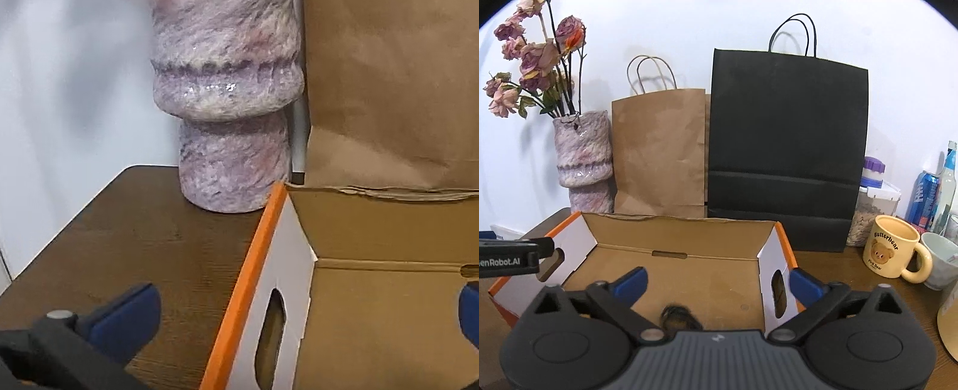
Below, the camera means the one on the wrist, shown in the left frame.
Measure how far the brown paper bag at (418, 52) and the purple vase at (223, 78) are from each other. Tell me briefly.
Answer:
Estimated: 6.3 in.
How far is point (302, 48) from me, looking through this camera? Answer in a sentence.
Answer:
That's 16.2 in.
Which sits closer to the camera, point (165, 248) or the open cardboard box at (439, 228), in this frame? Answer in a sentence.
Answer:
It's the open cardboard box at (439, 228).
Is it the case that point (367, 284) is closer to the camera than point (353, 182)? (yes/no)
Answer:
yes
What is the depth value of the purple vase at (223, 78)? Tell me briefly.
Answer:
About 14.0 in from the camera.
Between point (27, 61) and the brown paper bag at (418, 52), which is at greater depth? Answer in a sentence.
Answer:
I think point (27, 61).
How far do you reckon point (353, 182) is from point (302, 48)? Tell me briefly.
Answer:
Roughly 5.1 in in a straight line.
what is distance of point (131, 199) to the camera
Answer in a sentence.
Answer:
It's 18.5 in away.
